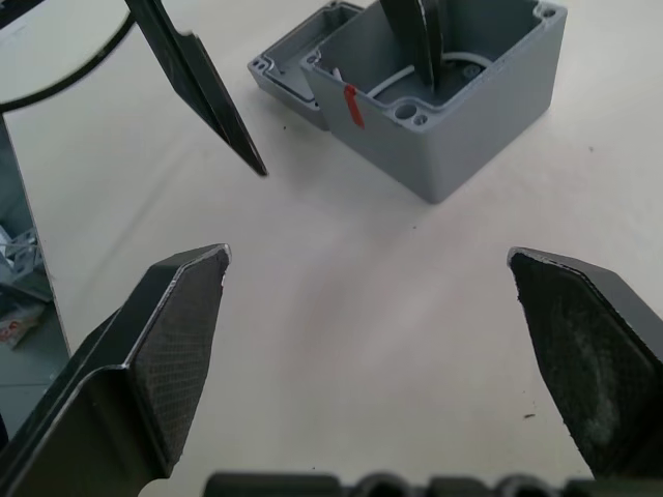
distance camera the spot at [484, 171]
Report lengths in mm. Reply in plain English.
The estimated depth of the spot at [484, 171] from the camera is 167 millimetres.
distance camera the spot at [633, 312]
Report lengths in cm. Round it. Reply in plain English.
The depth of the spot at [633, 312] is 7 centimetres.
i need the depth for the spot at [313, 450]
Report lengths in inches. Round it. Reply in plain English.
In this image, the depth of the spot at [313, 450] is roughly 5 inches.
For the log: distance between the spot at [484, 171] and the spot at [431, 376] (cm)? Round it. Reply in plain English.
The real-world distance between the spot at [484, 171] and the spot at [431, 376] is approximately 9 centimetres.
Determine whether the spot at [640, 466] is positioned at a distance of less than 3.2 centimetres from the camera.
No
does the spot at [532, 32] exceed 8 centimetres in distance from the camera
Yes
